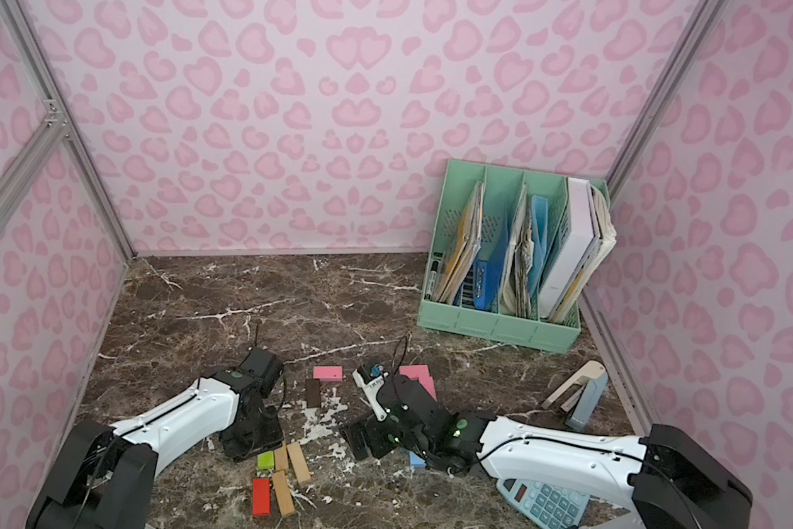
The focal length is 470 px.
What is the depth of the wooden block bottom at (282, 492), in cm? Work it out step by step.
Endpoints: (276, 470), (288, 514)
True size ≈ 7.7 cm
Size in pixels = sqrt((288 - 276)^2 + (514 - 470)^2) = 46 px
Depth = focal length * true size / size in pixels = 470 * 7.7 / 46 = 78.7 cm
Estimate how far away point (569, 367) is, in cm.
101.2
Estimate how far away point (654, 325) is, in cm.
100.7
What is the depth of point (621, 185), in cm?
108.2
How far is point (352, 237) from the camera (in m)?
1.246
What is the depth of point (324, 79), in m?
0.941
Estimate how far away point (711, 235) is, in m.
0.857
